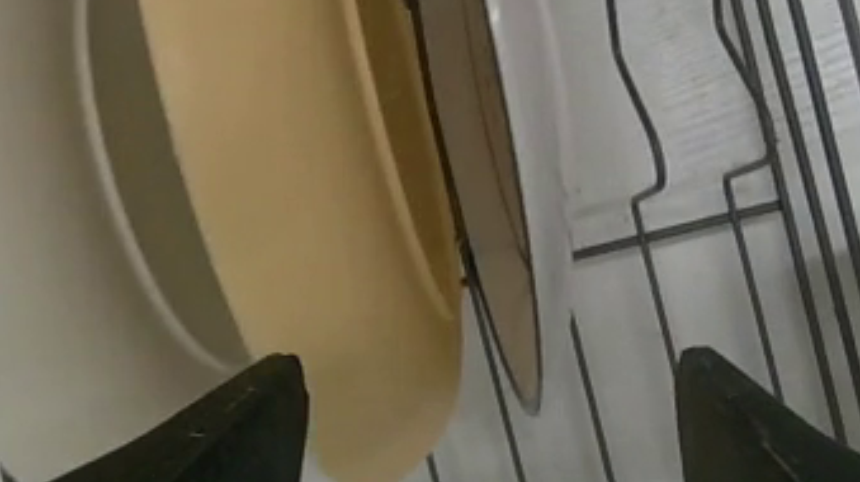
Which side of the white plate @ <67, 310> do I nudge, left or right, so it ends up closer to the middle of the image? left
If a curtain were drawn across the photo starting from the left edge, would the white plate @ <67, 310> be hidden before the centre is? yes
